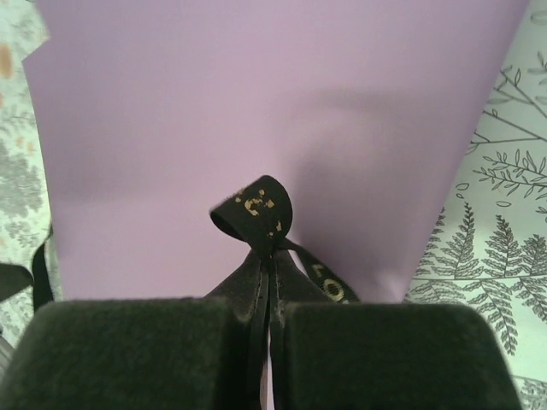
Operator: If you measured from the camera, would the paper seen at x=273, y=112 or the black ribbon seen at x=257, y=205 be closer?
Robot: the black ribbon
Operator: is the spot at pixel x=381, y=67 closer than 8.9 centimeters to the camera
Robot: no
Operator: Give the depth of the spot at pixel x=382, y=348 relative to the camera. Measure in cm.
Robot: roughly 3 centimeters
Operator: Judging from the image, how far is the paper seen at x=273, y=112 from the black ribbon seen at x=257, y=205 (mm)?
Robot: roughly 82 millimeters
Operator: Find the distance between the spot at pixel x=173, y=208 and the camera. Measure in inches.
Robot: roughly 10 inches
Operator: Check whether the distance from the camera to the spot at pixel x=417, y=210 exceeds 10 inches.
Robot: no
